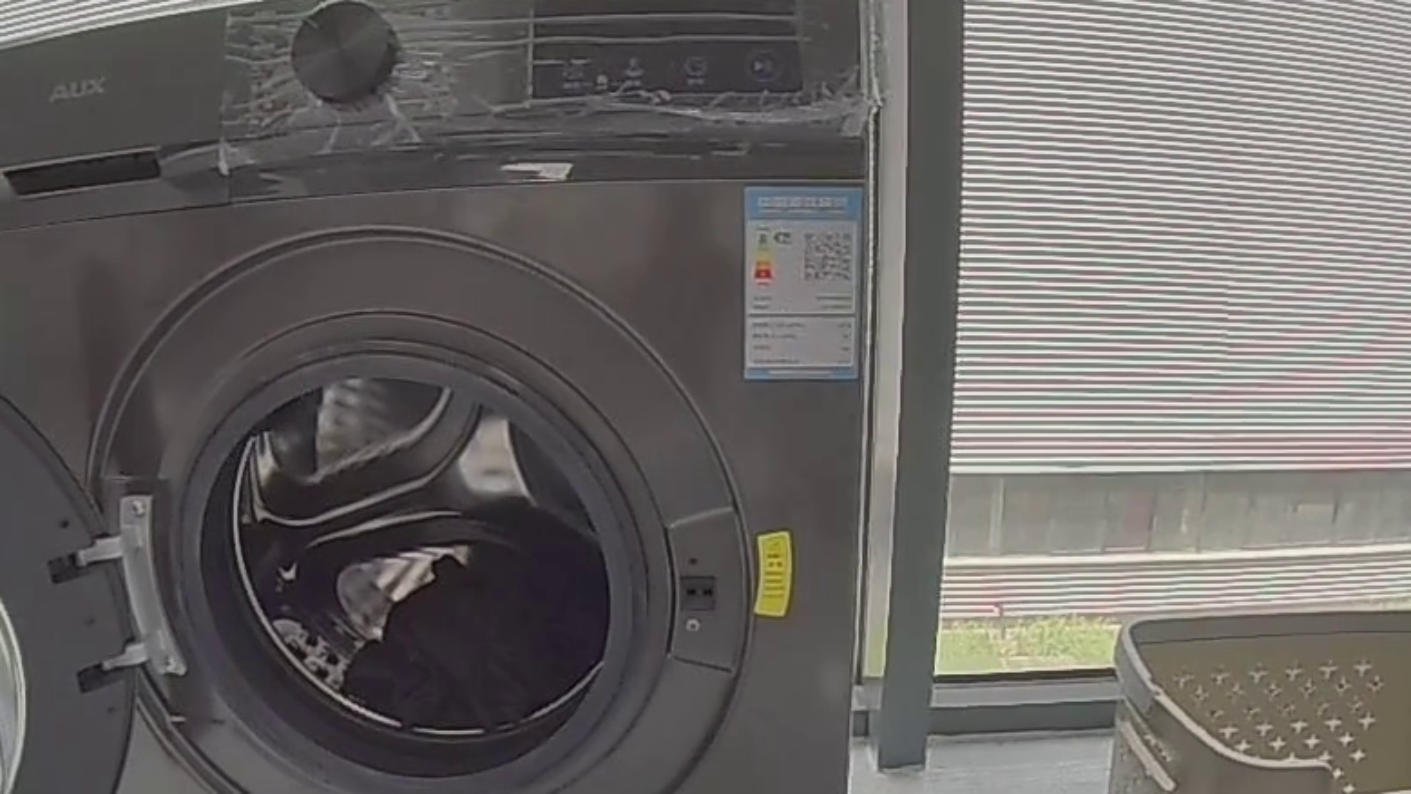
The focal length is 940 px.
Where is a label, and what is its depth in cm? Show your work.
Position in the image: (794, 229)
Opposite edges: (802, 378), (804, 188)
Size in the image = √((804 - 802)² + (378 - 188)²) = 190 px
Physical size ≈ 10.7 cm
Depth = focal length · physical size / size in the image = 940 · 10.7 / 190 = 52.9 cm
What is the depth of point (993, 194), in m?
1.099
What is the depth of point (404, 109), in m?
0.487
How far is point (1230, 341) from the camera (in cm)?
115.2
